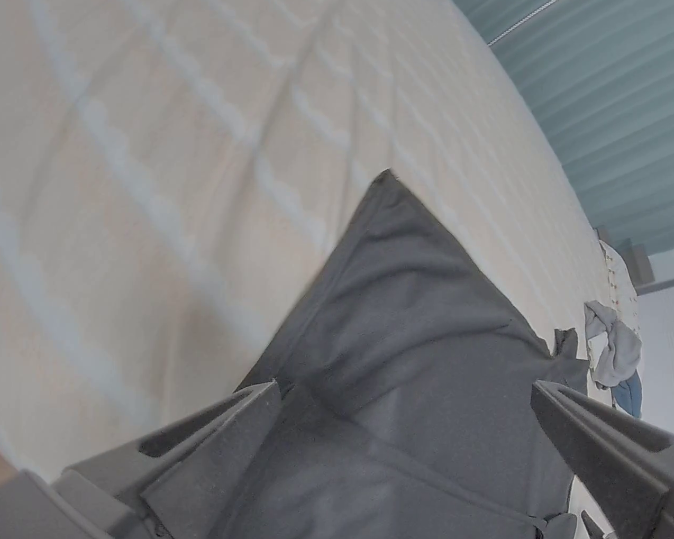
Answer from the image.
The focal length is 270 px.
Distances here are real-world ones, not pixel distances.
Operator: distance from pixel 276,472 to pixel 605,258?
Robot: 1683 mm.
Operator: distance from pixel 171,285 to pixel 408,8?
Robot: 660 mm.
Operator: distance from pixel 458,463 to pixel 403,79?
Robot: 443 mm.
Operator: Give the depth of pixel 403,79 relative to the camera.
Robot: 314 mm.
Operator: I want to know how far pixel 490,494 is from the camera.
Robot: 196 mm.
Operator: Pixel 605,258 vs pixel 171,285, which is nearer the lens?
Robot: Pixel 171,285.
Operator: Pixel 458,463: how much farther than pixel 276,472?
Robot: 55 mm.
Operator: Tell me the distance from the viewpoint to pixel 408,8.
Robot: 420 mm.
